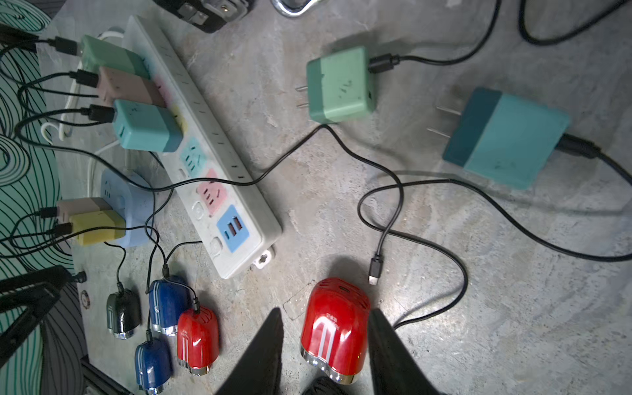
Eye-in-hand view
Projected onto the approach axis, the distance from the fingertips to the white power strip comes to 11.7 cm.
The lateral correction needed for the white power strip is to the left.
